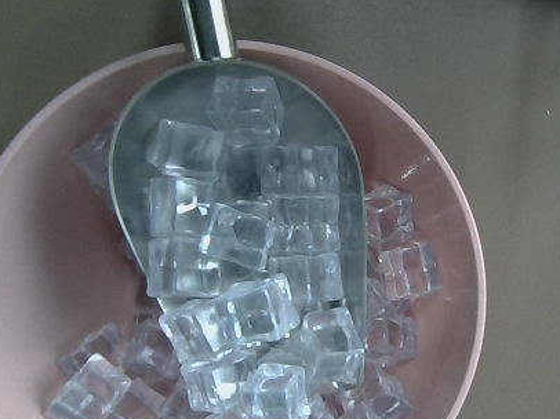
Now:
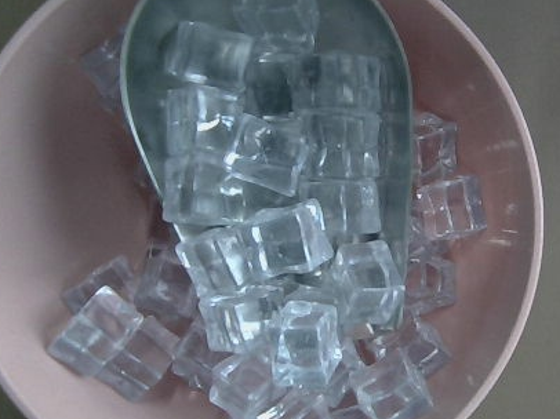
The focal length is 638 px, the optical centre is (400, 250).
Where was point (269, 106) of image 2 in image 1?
[241, 190]
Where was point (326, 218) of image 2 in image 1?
[293, 288]
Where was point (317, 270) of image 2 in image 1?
[286, 336]
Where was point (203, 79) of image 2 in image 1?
[181, 170]
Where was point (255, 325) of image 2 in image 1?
[232, 386]
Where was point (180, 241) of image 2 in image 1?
[162, 313]
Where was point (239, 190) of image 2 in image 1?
[215, 265]
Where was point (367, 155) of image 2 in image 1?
[329, 230]
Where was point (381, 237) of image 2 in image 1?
[343, 304]
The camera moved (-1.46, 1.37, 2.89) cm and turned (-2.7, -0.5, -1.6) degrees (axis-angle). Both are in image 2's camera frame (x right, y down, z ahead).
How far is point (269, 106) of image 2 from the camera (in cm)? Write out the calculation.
Same point in image 1: (241, 190)
Lens distortion: small
Without the rotation = (241, 190) rotated by (2.7, 0.5, 1.6) degrees = (248, 155)
Shift in y = 155 - 106 = 49 px
Pixels from centre = 155 - 250 = -95 px
Depth = (focal length × move down - pixels from centre × move ahead) / shift = (638 × 1.37 - (-95) × 2.89) / 49 = (874.06 - (-274.55)) / 49 = 1148.61 / 49 = 23.4 cm
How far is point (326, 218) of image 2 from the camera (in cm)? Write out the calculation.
Same point in image 1: (293, 288)
Lens distortion: small
Without the rotation = (293, 288) rotated by (2.7, 0.5, 1.6) degrees = (298, 255)
Shift in y = 255 - 218 = 37 px
Pixels from centre = 255 - 250 = 5 px
Depth = (focal length × move down - pixels from centre × move ahead) / shift = (638 × 1.37 - 5 × 2.89) / 37 = (874.06 - 14.45) / 37 = 859.61 / 37 = 23.2 cm
